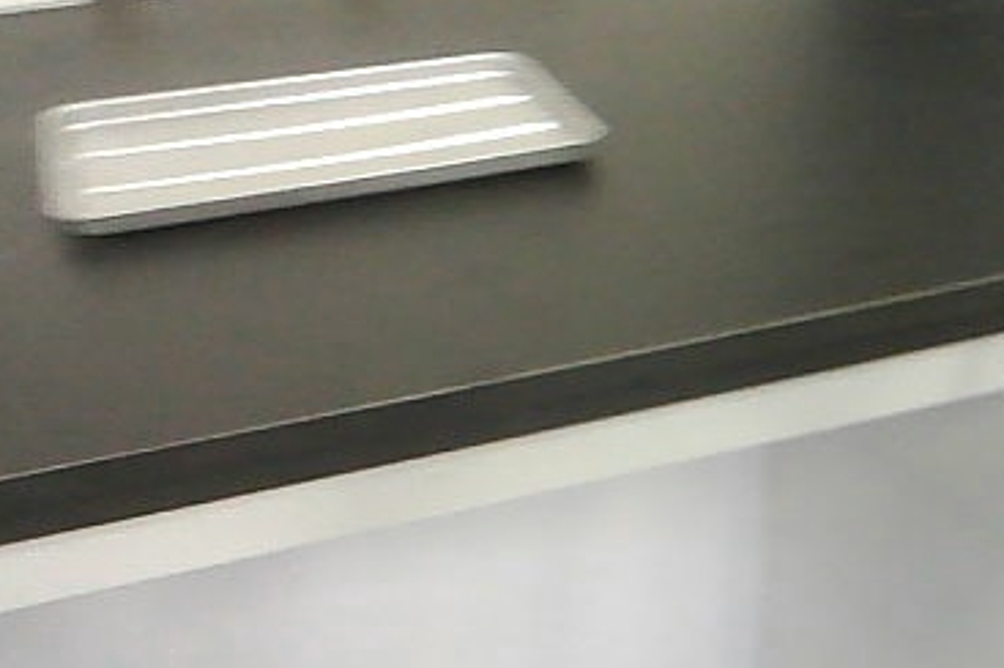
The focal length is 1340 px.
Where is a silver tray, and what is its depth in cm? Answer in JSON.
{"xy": [206, 151], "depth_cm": 62.6}
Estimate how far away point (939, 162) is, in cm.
59.5
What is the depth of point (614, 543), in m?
0.99
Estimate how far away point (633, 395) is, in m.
0.47
